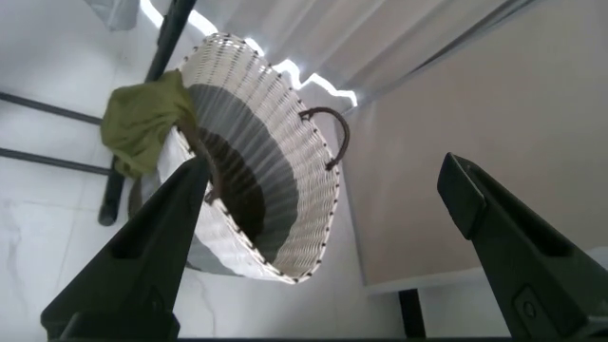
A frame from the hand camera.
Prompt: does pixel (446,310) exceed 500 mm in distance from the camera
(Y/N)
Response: Y

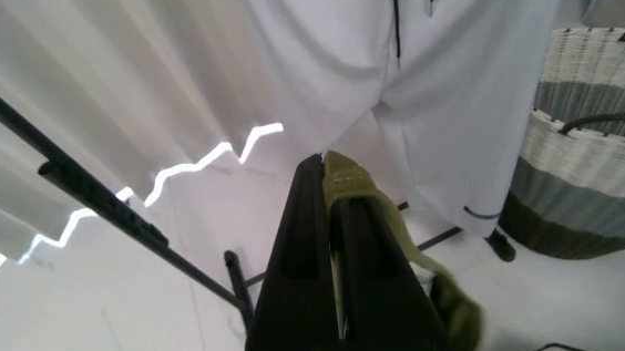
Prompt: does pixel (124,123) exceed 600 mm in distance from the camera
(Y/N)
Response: Y

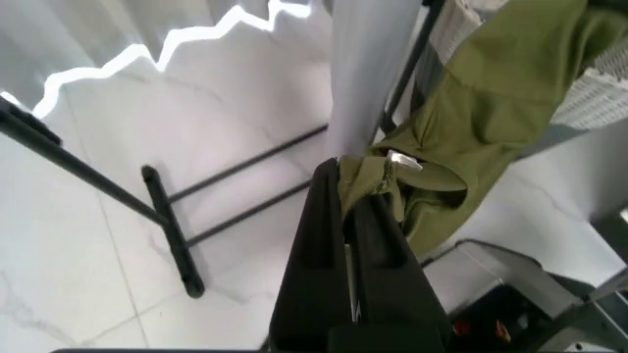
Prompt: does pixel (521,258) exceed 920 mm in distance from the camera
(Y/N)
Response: N

